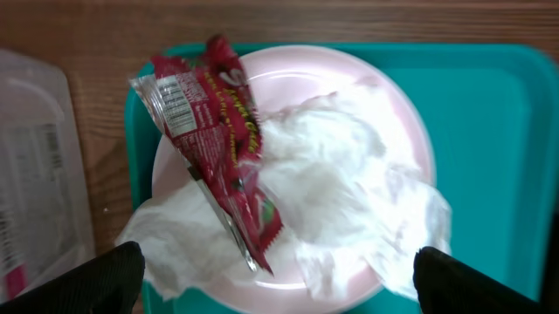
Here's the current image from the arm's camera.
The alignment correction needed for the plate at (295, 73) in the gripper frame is 0.4 in to the right and 1.6 in up.
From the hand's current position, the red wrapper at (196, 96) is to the left.
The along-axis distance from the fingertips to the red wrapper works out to 3.3 in.
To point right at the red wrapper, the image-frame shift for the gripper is up.
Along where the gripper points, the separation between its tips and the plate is 4.4 in.
